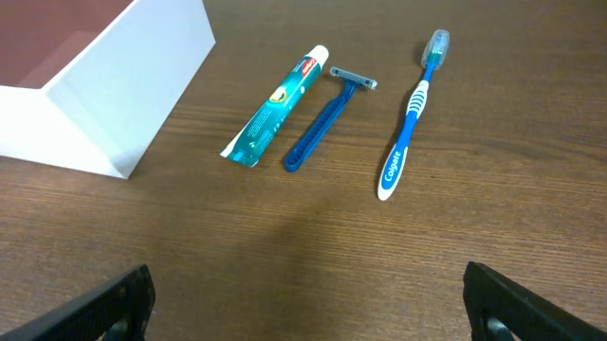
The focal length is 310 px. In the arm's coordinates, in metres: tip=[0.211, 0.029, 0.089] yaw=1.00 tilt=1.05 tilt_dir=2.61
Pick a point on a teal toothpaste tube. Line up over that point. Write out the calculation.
Teal toothpaste tube: at (245, 150)
Where the gripper would land: (312, 331)
Gap right in the picture: about -0.052 m
Gap up in the picture: about 0.128 m
Picture right, in the arm's axes = (cos(yaw), sin(yaw)) = (cos(1.00), sin(1.00)) = (0.540, 0.841)
Picture up, in the arm's axes = (-sin(yaw), cos(yaw)) = (-0.841, 0.540)
Move = gap right * picture right + gap up * picture up = -0.052 * (0.540, 0.841) + 0.128 * (-0.841, 0.540) = (-0.136, 0.025) m
New position = tip + move = (0.211, 0.029) + (-0.136, 0.025) = (0.075, 0.054) m
Length of the move = sqrt((-0.136)^2 + 0.025^2) = 0.138 m
Lined up before moving (within 0.02 m)? 0.138 >= 0.02, so no
